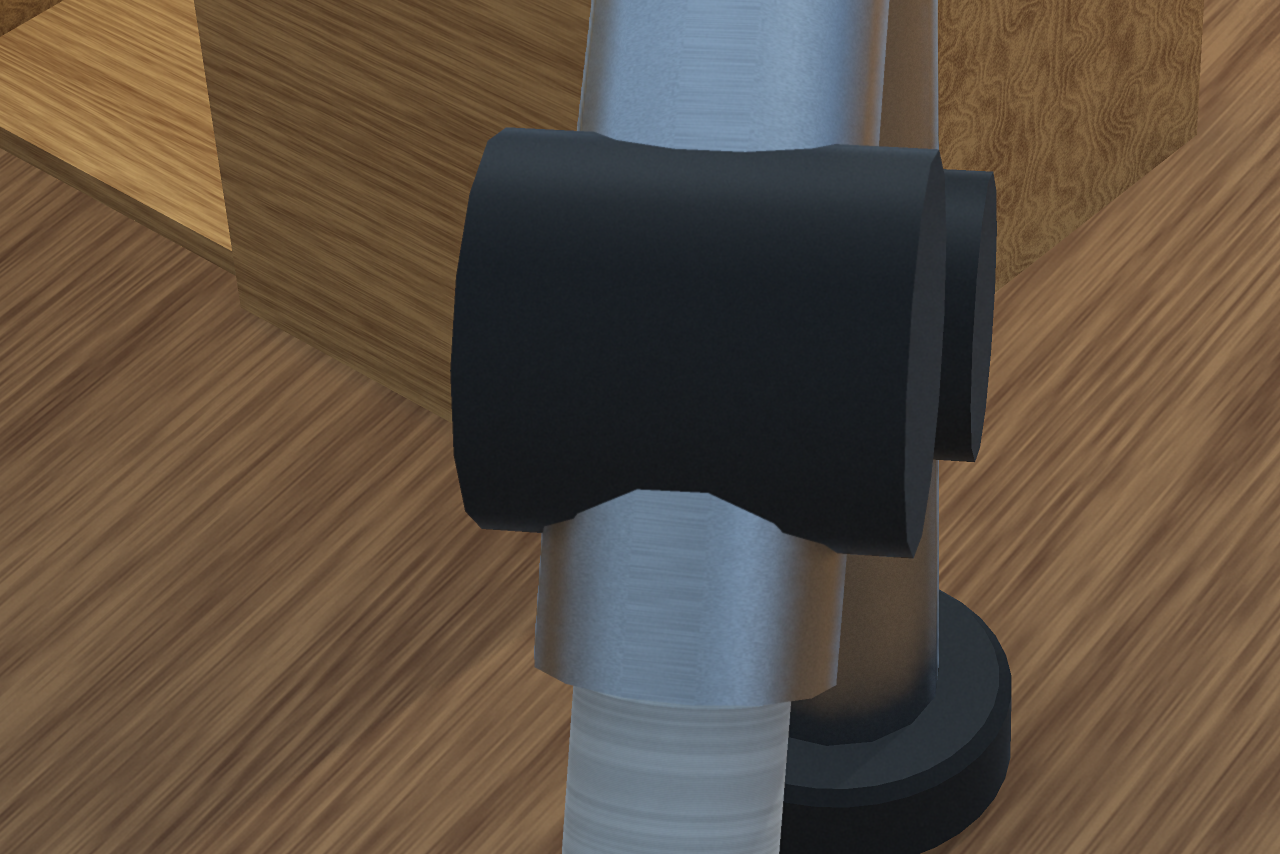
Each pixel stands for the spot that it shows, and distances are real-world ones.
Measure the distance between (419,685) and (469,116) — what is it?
0.190 m

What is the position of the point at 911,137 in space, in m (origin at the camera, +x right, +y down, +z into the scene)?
(0.074, -0.079, 1.002)

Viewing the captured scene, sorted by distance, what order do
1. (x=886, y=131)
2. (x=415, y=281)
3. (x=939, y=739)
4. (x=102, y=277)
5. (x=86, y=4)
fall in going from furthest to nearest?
1. (x=86, y=4)
2. (x=102, y=277)
3. (x=415, y=281)
4. (x=939, y=739)
5. (x=886, y=131)

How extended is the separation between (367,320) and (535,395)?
60.4cm

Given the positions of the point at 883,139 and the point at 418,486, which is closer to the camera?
the point at 883,139

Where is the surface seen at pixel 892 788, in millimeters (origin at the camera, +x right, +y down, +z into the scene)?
(78, 111, 1125)

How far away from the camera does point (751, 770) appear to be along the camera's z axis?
0.760 metres

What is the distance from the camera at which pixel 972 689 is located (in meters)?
1.155

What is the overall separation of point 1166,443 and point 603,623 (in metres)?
0.586

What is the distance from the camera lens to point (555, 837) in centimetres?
116.4

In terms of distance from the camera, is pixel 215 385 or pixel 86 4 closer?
pixel 215 385

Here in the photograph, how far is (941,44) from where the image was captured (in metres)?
1.271

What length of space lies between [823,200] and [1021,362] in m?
0.618

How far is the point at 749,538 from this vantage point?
2.424ft

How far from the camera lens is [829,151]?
29.46 inches

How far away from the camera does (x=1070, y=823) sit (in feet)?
3.794

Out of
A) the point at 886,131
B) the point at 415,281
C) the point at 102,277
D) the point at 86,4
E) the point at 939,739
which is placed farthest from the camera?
the point at 86,4

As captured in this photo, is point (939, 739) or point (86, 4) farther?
point (86, 4)

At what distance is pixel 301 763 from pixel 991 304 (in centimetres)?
28.0

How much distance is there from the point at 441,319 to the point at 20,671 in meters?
0.192

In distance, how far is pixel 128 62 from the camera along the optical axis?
1501mm

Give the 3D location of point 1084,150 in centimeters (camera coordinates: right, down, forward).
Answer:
(16.7, -10.4, 137.9)

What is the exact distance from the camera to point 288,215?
4.351 feet
